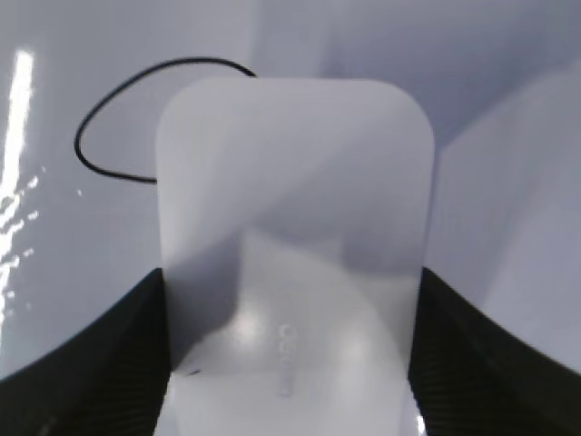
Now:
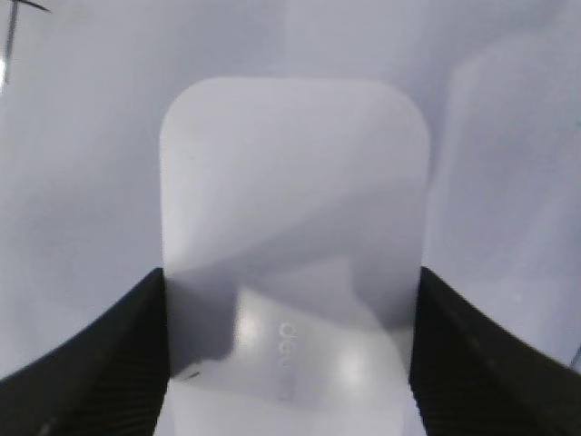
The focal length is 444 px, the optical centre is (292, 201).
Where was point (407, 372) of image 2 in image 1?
moved
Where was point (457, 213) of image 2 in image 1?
[479, 249]
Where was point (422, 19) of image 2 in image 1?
out of view
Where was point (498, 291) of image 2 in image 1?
[542, 340]
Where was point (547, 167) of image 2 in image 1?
out of view
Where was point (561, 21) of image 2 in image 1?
out of view
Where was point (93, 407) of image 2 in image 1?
on the gripper
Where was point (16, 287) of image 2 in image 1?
out of view
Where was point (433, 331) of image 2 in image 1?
on the gripper
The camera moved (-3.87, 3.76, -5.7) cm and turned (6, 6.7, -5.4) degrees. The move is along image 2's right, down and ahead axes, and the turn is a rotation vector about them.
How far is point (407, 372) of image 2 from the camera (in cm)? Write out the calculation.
Same point in image 1: it moved, so can't triangulate
Depth by eye ~ 11.2 cm
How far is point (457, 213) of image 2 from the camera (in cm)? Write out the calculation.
Same point in image 1: (479, 249)
Lens distortion: small
Corrected for the turn = (479, 249) rotated by (-6, -6.7, 5.4) degrees = (416, 309)
Shift in y = 309 - 213 = 96 px
Pixels from centre = 309 - 201 = 108 px
Depth = (focal length * move down - pixels from centre * move ahead) / shift = (444 * 3.76 - 108 * (-5.7)) / 96 = (1669.44 - (-615.6)) / 96 = 2285.04 / 96 = 23.8 cm
